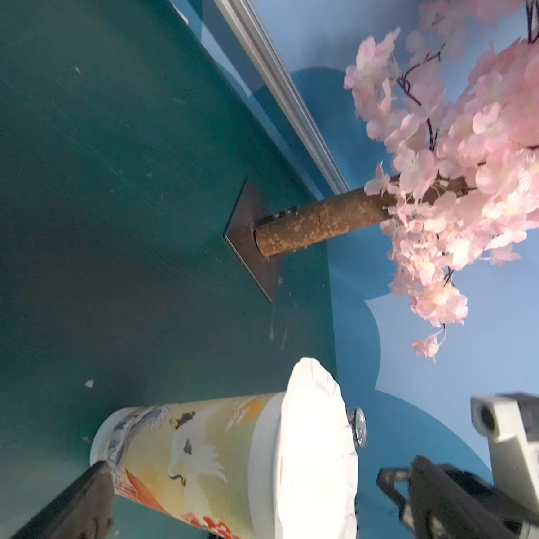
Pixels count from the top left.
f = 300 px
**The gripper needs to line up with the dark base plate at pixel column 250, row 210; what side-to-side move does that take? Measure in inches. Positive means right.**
-0.8

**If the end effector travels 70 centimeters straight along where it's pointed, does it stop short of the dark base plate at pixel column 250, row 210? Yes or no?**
no

